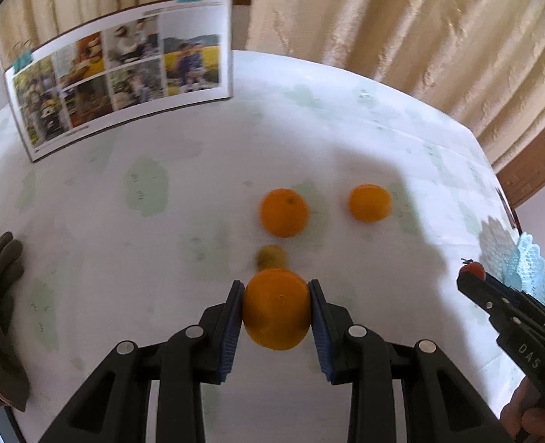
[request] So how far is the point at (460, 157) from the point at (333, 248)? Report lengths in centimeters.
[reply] 37.0
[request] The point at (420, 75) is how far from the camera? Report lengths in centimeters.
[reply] 46.1
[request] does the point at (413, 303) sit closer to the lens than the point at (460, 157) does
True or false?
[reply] true
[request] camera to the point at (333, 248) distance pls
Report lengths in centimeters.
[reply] 20.4
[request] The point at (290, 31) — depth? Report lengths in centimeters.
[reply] 44.0
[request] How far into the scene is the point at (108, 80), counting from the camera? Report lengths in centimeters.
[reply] 18.1
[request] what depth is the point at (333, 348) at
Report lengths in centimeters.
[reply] 6.8
